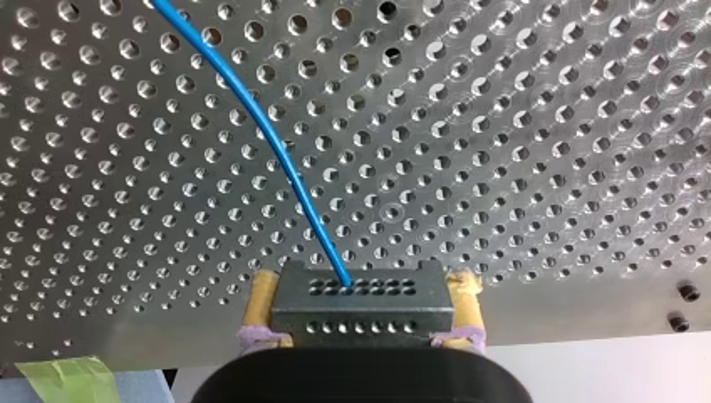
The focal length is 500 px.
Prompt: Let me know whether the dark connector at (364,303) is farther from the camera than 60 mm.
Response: Yep.

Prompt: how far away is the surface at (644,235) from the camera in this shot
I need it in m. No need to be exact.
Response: 0.29 m.

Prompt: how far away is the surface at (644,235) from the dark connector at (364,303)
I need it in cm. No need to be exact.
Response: 25 cm.

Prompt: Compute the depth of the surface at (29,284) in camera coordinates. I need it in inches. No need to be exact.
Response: 13 in.

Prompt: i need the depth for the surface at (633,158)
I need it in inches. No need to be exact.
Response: 10 in.

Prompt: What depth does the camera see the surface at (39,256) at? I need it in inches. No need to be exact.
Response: 13 in.

